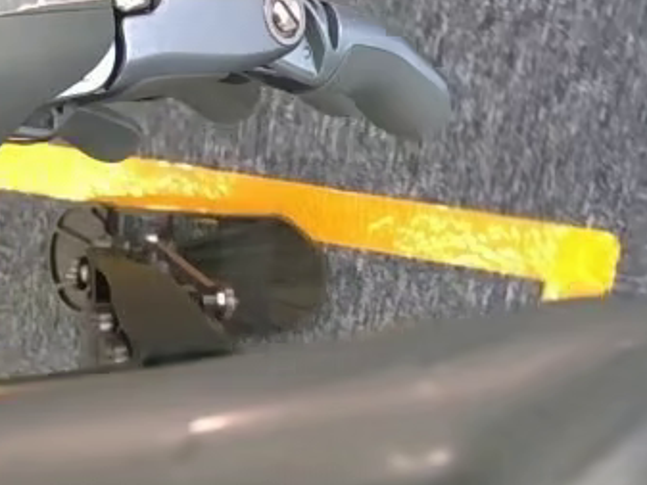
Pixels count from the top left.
The distance from the camera to the point at (185,156) is 572 mm.
In this image, the depth of the point at (252,277) is roughly 572 mm.
The point at (252,277) lies at a distance from the point at (561,52) of about 239 mm.
The distance from the camera to the point at (601,96) is 537 mm.
